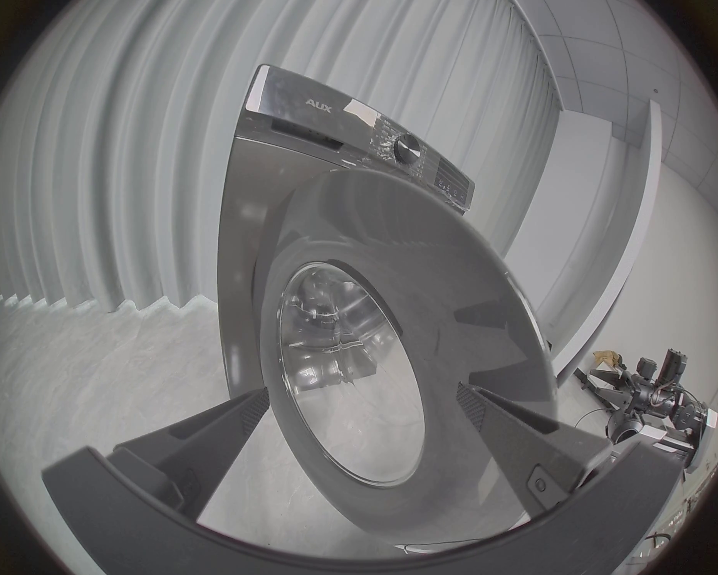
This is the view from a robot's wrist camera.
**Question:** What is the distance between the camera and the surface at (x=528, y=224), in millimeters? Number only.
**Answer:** 1922

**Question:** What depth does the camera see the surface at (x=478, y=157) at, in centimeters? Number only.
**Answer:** 111.7

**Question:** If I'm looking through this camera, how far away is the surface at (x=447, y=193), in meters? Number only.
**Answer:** 0.449

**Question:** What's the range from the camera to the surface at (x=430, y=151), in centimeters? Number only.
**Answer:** 37.8

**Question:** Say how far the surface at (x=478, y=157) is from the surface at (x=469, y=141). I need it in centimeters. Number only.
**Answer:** 16.5

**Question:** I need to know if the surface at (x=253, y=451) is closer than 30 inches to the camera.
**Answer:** Yes

